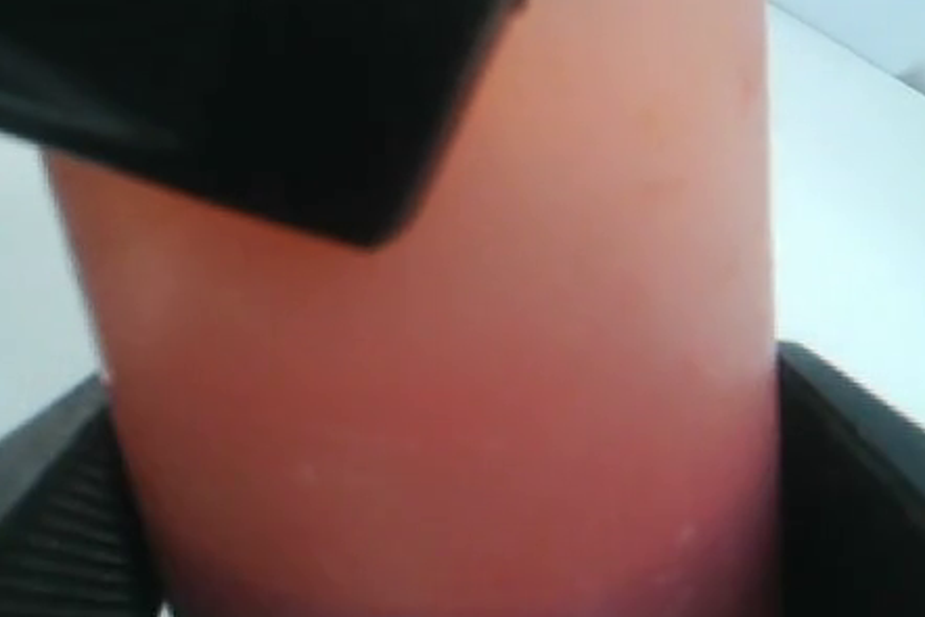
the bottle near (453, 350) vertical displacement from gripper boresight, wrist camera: 3.4 cm up
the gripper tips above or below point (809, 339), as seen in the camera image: below
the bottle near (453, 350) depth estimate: 7.7 cm
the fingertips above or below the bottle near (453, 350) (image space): below
